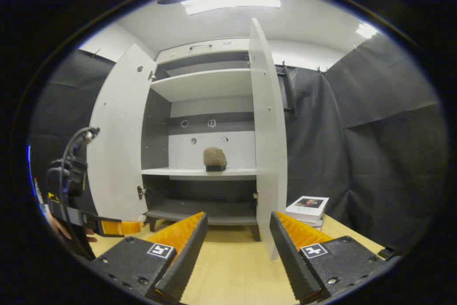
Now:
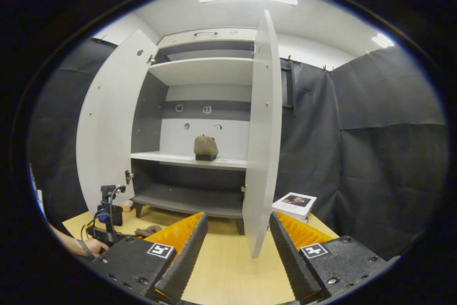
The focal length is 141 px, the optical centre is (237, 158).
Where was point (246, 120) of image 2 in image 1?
[251, 130]
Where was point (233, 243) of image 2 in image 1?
[250, 250]
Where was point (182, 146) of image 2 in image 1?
[191, 160]
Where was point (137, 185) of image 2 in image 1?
[149, 201]
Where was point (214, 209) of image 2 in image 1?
[227, 218]
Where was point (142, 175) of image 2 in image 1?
[154, 191]
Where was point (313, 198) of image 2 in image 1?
[326, 199]
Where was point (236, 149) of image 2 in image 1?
[244, 159]
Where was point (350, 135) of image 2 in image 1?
[353, 132]
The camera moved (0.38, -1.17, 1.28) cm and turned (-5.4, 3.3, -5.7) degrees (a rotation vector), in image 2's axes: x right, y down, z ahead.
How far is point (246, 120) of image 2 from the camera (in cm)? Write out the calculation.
In image 1: (251, 130)
Lens distortion: too large to triangulate
Estimated depth ≈ 70.7 cm
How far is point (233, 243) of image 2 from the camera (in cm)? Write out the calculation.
In image 1: (250, 250)
Lens distortion: too large to triangulate
Estimated depth ≈ 40.8 cm
